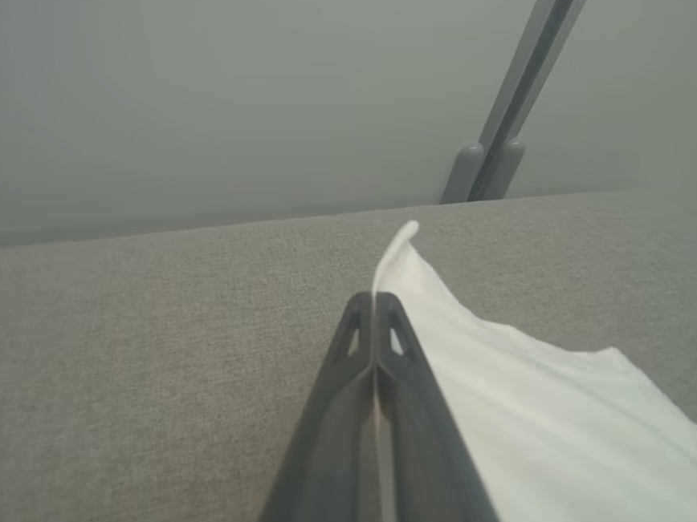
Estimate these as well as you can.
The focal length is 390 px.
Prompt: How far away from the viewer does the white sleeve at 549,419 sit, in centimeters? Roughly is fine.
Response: 15 centimeters

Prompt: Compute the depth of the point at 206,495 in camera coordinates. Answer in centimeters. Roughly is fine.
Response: 12 centimeters

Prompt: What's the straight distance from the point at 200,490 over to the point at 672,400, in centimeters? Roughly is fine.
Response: 19 centimeters

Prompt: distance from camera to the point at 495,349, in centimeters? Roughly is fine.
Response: 16 centimeters

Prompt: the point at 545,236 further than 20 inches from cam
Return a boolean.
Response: False

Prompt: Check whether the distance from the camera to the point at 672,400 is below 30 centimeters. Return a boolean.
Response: True

